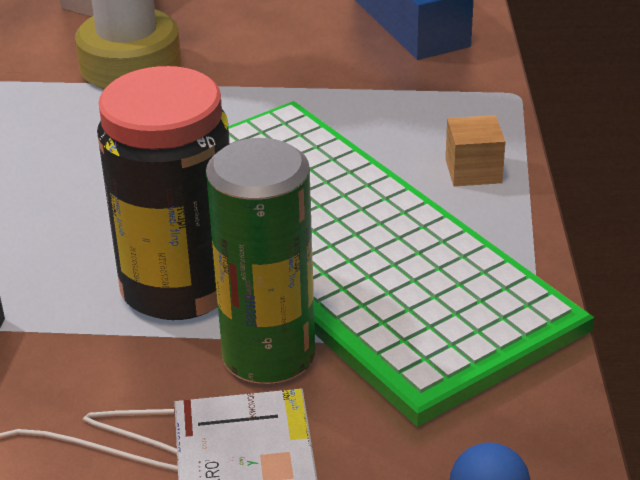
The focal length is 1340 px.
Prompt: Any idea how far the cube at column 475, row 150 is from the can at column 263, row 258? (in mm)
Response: The direct distance between the cube at column 475, row 150 and the can at column 263, row 258 works out to 242 mm.

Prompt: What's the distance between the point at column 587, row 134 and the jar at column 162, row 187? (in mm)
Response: In the real scene, the point at column 587, row 134 and the jar at column 162, row 187 are separated by 1976 mm, point to point.

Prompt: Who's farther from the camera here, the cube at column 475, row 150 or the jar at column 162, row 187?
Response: Ranking the cube at column 475, row 150 and the jar at column 162, row 187 by depth, the farther comes out as the cube.

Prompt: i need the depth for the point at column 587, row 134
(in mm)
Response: The camera sees the point at column 587, row 134 at a depth of 2601 mm.

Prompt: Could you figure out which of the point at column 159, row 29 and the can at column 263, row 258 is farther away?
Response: Of the point at column 159, row 29 and the can at column 263, row 258, the one with the larger depth is the point at column 159, row 29.

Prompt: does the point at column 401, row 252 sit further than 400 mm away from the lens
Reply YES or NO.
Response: YES

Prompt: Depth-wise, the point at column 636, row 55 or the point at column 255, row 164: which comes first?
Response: In the comparison between the point at column 636, row 55 and the point at column 255, row 164, the closer to the camera is the point at column 255, row 164.

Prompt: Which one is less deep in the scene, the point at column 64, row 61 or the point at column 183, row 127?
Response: Of the point at column 64, row 61 and the point at column 183, row 127, the lower depth value goes to the point at column 183, row 127.

